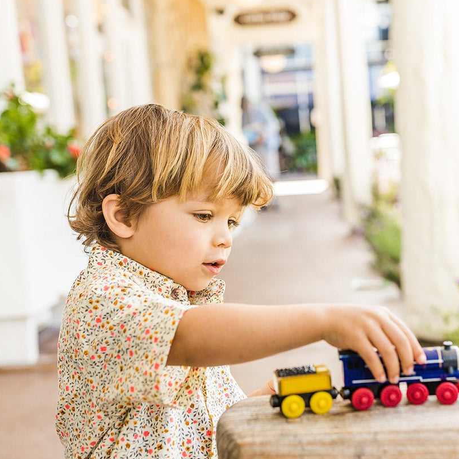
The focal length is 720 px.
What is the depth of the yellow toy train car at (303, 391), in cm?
95.3
